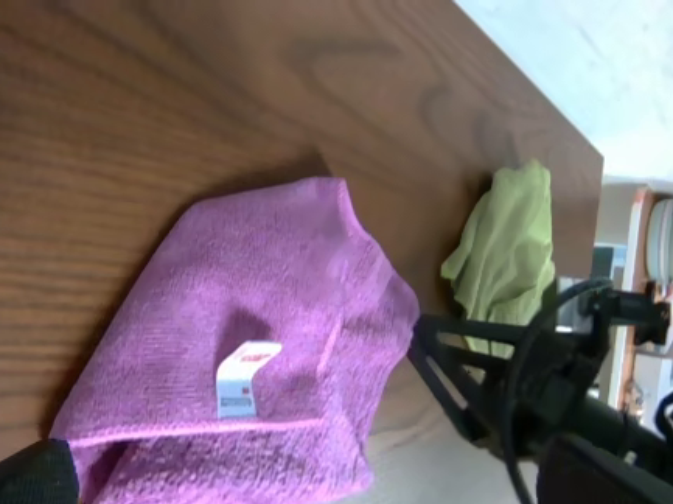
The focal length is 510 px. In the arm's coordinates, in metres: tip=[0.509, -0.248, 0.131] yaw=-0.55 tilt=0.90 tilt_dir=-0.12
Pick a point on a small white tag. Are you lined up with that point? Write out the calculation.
Small white tag: pixel (240, 366)
Going straight down, the gripper lands at: (17, 341)
Gap right in the picture ≈ 0.067 m
Gap up in the picture ≈ -0.014 m
Picture right, in the arm's axes = (cos(yaw), sin(yaw)) = (cos(-0.55), sin(-0.55)) = (0.853, -0.523)
Picture up, in the arm's axes = (-sin(yaw), cos(yaw)) = (0.523, 0.853)
Move = gap right × picture right + gap up × picture up = 0.067 × (0.853, -0.523) + (-0.014) × (0.523, 0.853) = (0.050, -0.047) m
New position = tip + move = (0.509, -0.248) + (0.050, -0.047) = (0.559, -0.295) m
Distance to move = √(0.050² + (-0.047)²) = 0.069 m
Lined up (within 0.02 m)? 0.069 ≥ 0.02, so no
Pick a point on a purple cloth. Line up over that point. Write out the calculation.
Purple cloth: pixel (268, 271)
Going straight down, the gripper lands at: (17, 341)
Gap right in the picture ≈ 0.087 m
Gap up in the picture ≈ 0.023 m
Picture right, in the arm's axes = (cos(yaw), sin(yaw)) = (cos(-0.55), sin(-0.55)) = (0.853, -0.523)
Picture up, in the arm's axes = (-sin(yaw), cos(yaw)) = (0.523, 0.853)
Move = gap right × picture right + gap up × picture up = 0.087 × (0.853, -0.523) + 0.023 × (0.523, 0.853) = (0.086, -0.026) m
New position = tip + move = (0.509, -0.248) + (0.086, -0.026) = (0.595, -0.274) m
Distance to move = √(0.086² + (-0.026)²) = 0.090 m
Already lined up (within 0.02 m)? 0.090 ≥ 0.02, so no
